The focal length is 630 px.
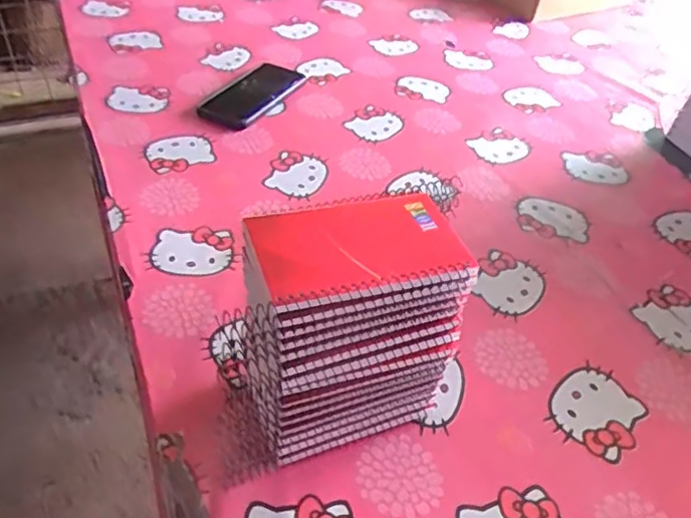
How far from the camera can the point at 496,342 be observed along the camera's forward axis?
1.856ft

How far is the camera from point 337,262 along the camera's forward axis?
37.9cm

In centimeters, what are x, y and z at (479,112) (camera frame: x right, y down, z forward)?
(19.1, -20.8, 89.0)

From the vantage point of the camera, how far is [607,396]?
53.9 centimetres

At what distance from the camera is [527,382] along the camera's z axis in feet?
1.780

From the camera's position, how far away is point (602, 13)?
46.51 inches

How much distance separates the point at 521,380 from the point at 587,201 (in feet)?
0.999

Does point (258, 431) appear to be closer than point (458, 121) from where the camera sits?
Yes

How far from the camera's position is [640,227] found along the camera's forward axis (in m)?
0.720

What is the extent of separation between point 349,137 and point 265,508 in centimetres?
50.4

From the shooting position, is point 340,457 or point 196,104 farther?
point 196,104

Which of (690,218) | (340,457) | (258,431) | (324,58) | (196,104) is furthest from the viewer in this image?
(324,58)

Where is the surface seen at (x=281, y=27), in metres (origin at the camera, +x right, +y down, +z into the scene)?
(-0.105, -0.381, 1.039)

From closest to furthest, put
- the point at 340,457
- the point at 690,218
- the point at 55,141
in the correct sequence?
the point at 340,457
the point at 690,218
the point at 55,141

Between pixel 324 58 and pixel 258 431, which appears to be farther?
pixel 324 58

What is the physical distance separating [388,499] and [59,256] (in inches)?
52.81

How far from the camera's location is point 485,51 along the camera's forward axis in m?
1.042

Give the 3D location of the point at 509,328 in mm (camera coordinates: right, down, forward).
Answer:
(154, 65, 585)

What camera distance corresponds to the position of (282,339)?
377mm

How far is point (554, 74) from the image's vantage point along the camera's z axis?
98.9 cm

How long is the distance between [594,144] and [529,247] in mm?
256

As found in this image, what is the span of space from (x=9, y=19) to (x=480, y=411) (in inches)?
57.14

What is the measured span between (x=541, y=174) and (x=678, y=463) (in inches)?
15.65
